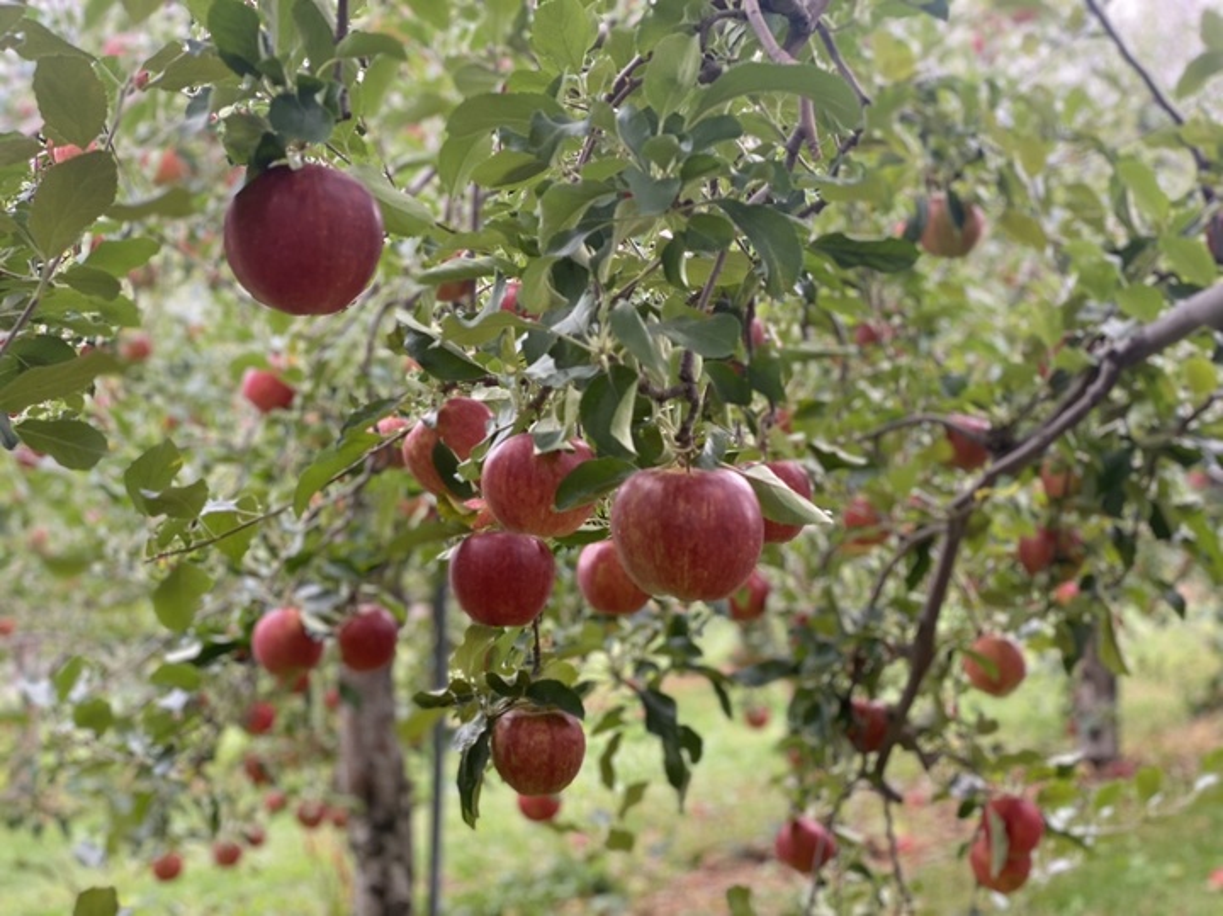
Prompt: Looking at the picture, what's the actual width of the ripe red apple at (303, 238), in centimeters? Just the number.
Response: 8.9

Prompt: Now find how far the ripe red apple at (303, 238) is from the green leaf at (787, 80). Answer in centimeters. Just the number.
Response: 30.0

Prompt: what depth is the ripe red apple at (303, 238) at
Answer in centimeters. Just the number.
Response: 104.1

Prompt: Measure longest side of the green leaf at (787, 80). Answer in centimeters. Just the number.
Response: 8.3

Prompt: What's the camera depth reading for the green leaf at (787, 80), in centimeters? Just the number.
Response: 99.6

